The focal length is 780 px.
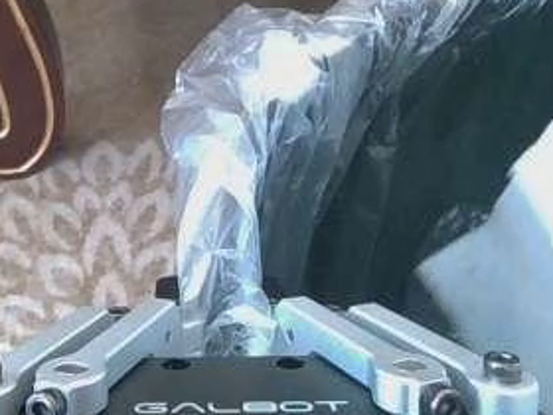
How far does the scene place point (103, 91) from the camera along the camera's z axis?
82.8 centimetres

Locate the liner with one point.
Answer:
(232, 163)

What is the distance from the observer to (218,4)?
948 millimetres

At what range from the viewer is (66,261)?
68.3cm

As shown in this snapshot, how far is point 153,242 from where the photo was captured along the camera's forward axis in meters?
0.705

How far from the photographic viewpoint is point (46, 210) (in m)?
0.717

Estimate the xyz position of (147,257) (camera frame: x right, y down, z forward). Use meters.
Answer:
(-0.116, 0.045, 0.693)

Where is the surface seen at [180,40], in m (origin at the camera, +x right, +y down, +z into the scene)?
(-0.112, -0.195, 0.895)

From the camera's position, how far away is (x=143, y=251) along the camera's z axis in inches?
27.47

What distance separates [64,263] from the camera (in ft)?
2.236

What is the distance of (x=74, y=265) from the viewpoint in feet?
2.235
